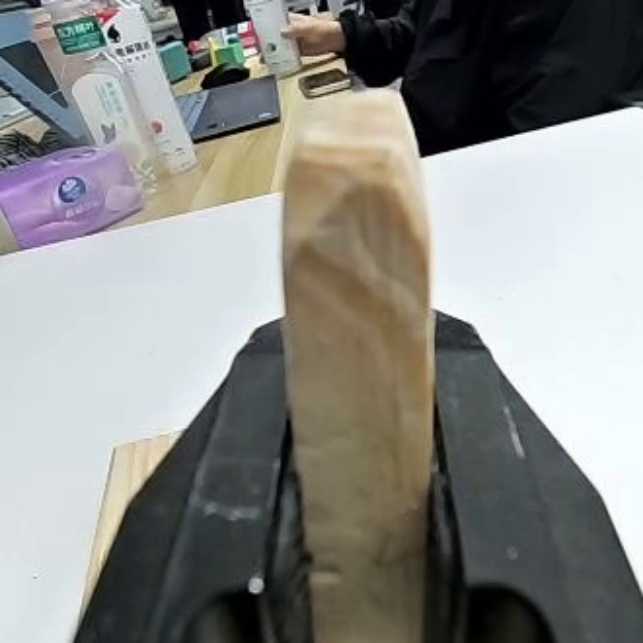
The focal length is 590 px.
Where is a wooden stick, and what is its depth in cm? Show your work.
Location: (357, 328)
Endpoints: (293, 424), (431, 420)
Apparent size = sqrt((431 - 293)**2 + (424 - 420)**2) = 138 px
Actual size ~ 1.4 cm
Depth = focal length * actual size / apparent size = 590 * 1.4 / 138 = 6.0 cm
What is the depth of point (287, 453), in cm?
6.4
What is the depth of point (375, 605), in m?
0.065
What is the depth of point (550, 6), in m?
0.682
